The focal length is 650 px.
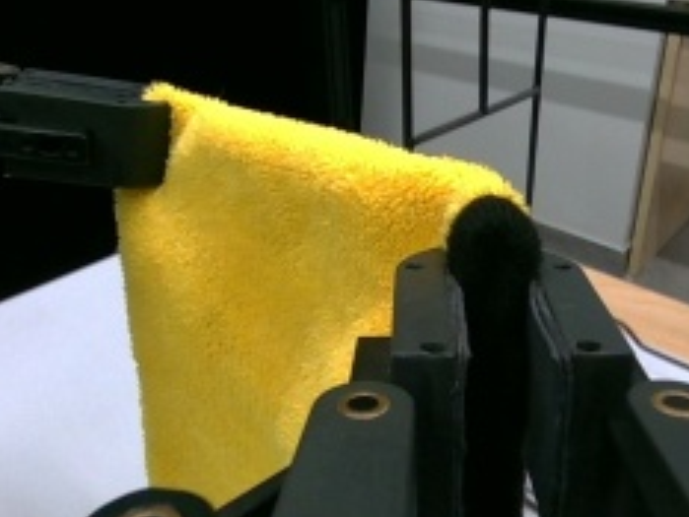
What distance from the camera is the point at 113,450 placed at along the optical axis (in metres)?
0.40

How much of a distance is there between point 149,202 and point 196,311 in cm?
3.4

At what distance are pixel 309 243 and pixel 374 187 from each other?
0.110 ft

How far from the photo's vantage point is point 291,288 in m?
0.17

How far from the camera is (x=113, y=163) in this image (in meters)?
0.18

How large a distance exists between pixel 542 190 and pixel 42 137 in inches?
61.82

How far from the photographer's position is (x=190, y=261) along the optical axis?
0.608 feet

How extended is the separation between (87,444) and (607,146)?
4.434 ft

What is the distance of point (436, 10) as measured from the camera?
163.3cm

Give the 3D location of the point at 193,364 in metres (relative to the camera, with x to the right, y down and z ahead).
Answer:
(-0.043, 0.031, 0.194)

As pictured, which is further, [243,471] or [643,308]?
[643,308]

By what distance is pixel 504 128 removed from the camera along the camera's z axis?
1583 mm

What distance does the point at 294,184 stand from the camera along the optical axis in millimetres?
158

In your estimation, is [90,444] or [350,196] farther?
[90,444]

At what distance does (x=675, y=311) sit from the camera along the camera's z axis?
0.49 meters

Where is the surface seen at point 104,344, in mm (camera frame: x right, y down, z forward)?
(-170, 62, 488)
